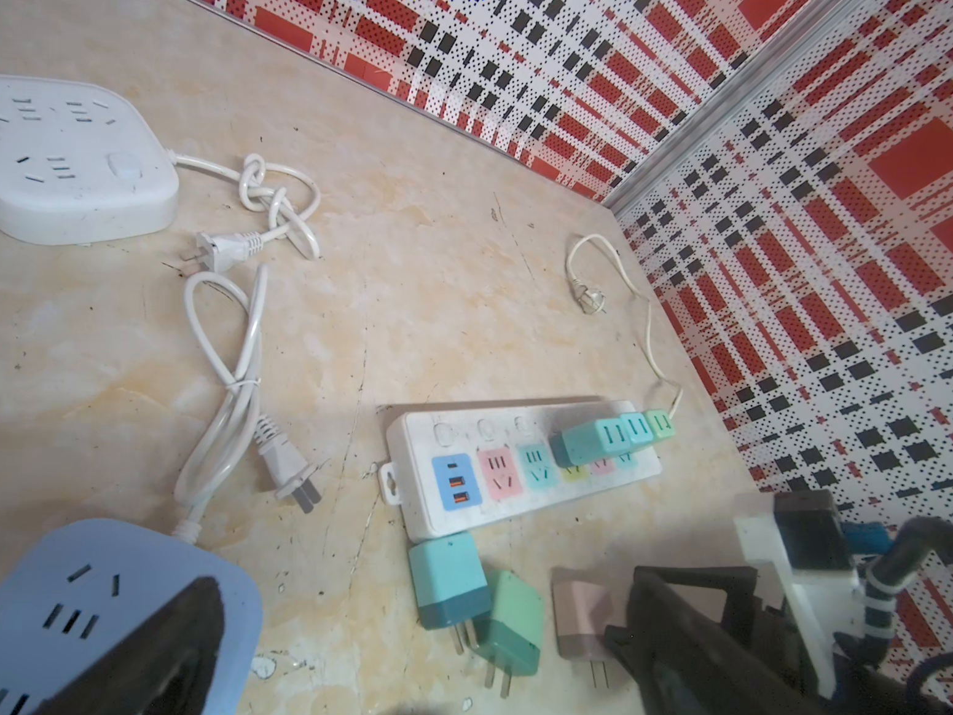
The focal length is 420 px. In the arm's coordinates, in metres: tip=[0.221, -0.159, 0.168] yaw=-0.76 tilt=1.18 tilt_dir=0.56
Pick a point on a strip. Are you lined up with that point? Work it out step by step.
Strip: pixel (462, 505)
Going straight down, the gripper lands at: (253, 650)
Error right in the image ≈ 0.109 m
Error up in the image ≈ 0.078 m
Image right, in the arm's axes = (cos(yaw), sin(yaw)) = (cos(-0.76), sin(-0.76)) = (0.725, -0.689)
Image up, in the arm's axes = (-sin(yaw), cos(yaw)) = (0.689, 0.725)
Move = error right × image right + error up × image up = 0.109 × (0.725, -0.689) + 0.078 × (0.689, 0.725) = (0.133, -0.019) m
Target = tip + move = (0.221, -0.159) + (0.133, -0.019) = (0.354, -0.178) m
Length of the move = √(0.133² + (-0.019)²) = 0.134 m
Lined up (within 0.02 m)? 0.134 ≥ 0.02, so no
